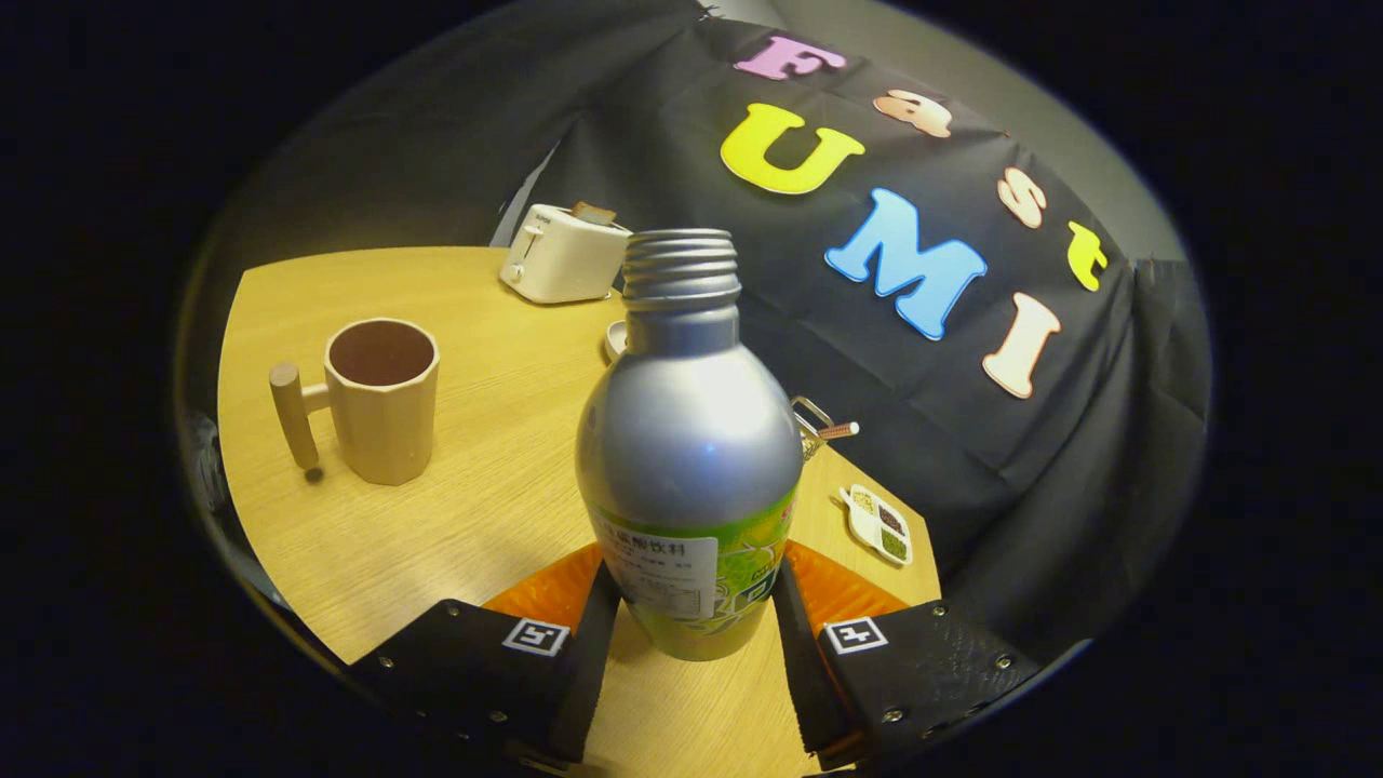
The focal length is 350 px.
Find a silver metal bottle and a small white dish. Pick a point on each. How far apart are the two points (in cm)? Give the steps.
Silver metal bottle: pixel (692, 432), depth ≈ 7.4 cm
Small white dish: pixel (615, 339), depth ≈ 51.8 cm
Gap across the image ≈ 17.4 cm
Depth gap = 51.8 − 7.4 = 44.4 cm
Straight-line distance = √(gap across the image² + depth gap²) = √(17.4² + 44.4²) = 47.7 cm
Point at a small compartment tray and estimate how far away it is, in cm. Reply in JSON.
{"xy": [881, 524], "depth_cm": 45.6}
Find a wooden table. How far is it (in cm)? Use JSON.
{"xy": [475, 508], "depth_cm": 22.1}
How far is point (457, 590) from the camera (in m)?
0.161
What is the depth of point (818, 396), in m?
0.735
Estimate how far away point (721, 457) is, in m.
0.074
